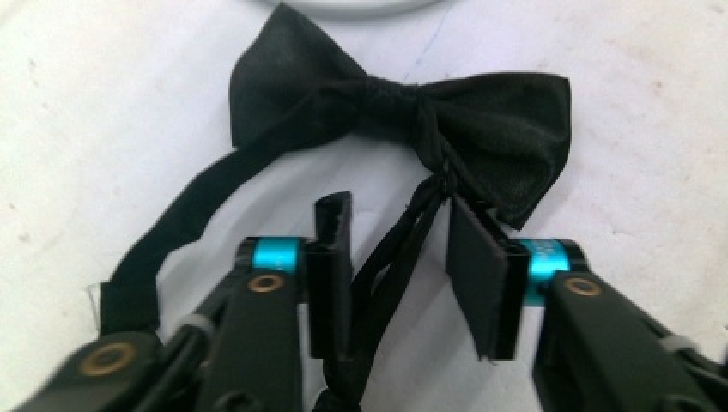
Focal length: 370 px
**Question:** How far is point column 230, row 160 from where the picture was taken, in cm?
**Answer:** around 10.4 cm

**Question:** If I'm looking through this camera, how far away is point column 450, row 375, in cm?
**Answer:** around 10.7 cm

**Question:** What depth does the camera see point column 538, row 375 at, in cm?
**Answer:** around 7.2 cm

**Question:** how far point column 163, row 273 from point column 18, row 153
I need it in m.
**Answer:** around 0.069 m

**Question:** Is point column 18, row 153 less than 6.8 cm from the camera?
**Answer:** no

